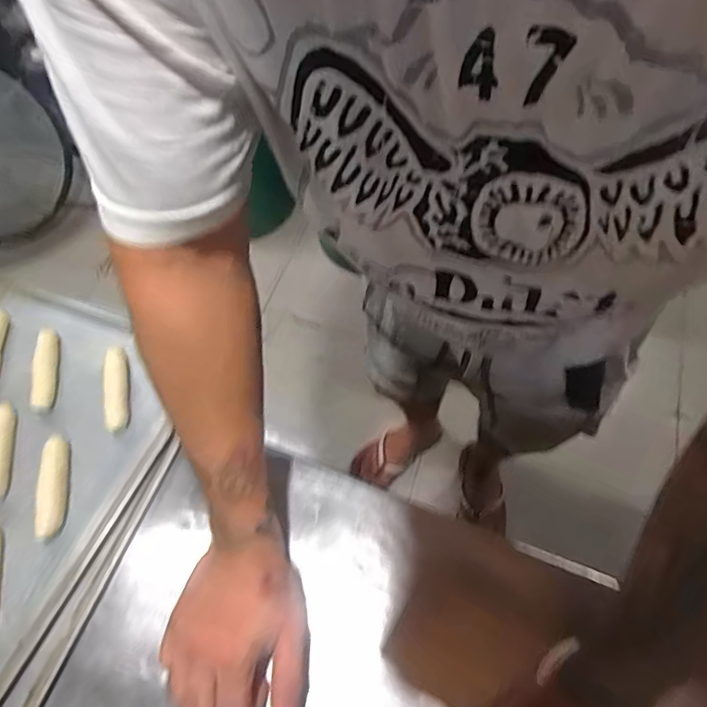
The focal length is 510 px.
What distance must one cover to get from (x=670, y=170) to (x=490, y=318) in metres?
0.19

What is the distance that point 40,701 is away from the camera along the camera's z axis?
15.89 inches

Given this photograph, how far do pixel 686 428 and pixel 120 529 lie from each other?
52.15 inches

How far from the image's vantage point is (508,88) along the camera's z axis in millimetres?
208

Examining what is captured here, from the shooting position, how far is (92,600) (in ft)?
1.44

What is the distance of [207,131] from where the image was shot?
26.0cm

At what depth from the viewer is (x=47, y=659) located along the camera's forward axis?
0.42 m

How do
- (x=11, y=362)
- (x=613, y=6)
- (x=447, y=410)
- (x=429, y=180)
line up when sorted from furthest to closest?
(x=447, y=410) > (x=11, y=362) > (x=429, y=180) > (x=613, y=6)

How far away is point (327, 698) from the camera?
1.301ft

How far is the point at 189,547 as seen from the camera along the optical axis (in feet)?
1.56

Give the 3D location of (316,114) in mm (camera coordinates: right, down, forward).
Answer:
(-18, -114, 243)

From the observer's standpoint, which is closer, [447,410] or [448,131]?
[448,131]

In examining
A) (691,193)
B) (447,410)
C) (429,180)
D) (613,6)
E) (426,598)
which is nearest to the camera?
(613,6)

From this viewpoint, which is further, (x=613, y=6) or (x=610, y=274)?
(x=610, y=274)

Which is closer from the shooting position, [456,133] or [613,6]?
[613,6]

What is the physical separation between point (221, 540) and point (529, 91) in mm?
379

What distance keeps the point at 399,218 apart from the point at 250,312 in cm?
12.5

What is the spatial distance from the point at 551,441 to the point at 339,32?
77.8cm

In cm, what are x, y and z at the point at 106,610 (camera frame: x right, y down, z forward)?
(-21.2, 22.1, 43.8)

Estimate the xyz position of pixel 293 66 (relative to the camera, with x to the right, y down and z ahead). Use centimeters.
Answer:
(-2.7, -12.9, 22.8)

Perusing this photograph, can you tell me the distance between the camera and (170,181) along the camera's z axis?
26.6 cm

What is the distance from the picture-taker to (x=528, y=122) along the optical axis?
218 millimetres

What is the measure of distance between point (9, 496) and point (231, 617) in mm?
267
